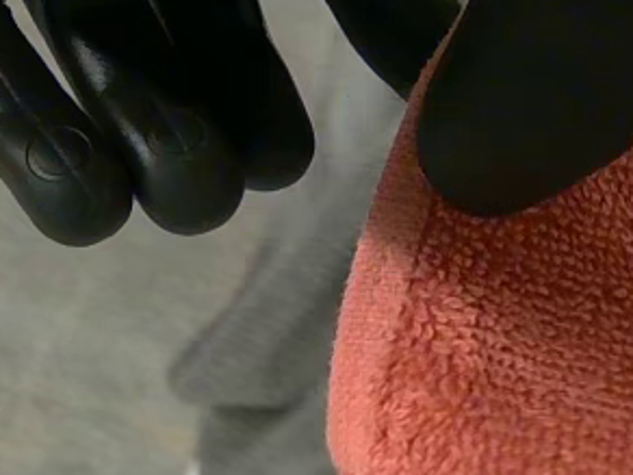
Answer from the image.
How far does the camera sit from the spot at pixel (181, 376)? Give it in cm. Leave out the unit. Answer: 41.0
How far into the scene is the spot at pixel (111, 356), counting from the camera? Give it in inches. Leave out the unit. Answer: 23.3
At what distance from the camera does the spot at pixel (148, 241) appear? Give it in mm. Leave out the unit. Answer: 582
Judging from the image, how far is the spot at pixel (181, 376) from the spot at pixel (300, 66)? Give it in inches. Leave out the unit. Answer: 10.6
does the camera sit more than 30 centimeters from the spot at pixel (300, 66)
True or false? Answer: True.
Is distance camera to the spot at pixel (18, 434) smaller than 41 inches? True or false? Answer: True.
